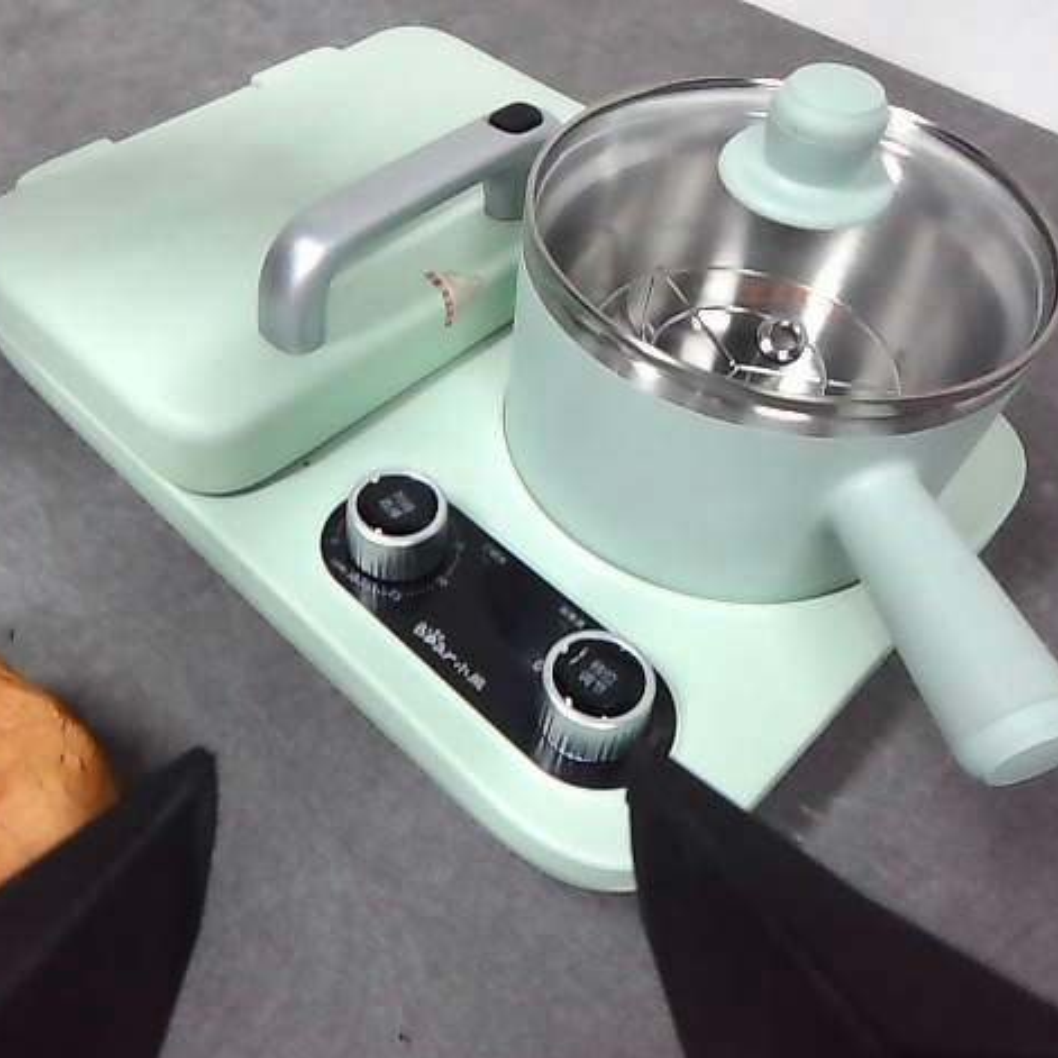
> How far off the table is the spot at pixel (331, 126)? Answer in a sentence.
It's 3.5 inches up.
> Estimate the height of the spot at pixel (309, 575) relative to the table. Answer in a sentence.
Its height is 2.2 inches.
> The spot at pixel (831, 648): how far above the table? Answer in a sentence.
It's 2.1 inches up.
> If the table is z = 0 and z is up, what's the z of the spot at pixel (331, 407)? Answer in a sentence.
Its height is 2.9 inches.
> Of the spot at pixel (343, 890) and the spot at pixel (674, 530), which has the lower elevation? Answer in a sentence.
It's the spot at pixel (343, 890).
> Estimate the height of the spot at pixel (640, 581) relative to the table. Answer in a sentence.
It's 2.1 inches up.
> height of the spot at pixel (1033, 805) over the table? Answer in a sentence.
It's 0.0 inches up.
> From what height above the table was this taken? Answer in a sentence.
It's 12.8 inches up.
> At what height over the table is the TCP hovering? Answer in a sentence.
I'd estimate 8.3 inches.
